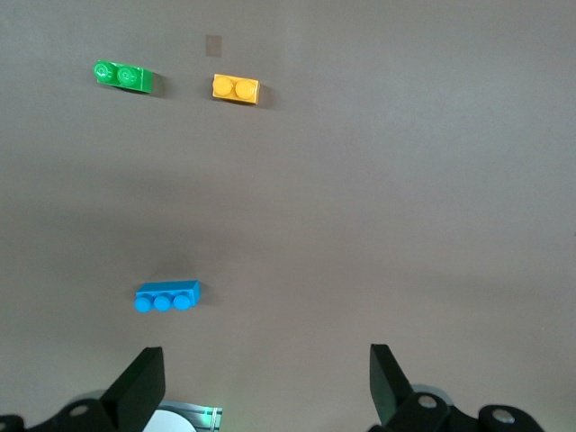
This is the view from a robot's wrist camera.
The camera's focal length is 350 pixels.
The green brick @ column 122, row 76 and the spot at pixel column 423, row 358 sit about 699 mm from each other.
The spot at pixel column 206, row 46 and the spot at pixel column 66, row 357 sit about 609 mm from each other.
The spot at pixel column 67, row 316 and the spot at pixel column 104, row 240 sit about 167 mm from each other.
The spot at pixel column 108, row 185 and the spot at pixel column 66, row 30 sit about 233 mm from each other.
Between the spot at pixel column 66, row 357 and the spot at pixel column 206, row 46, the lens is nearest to the spot at pixel column 206, row 46.
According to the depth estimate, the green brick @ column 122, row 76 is 476 mm from the camera.
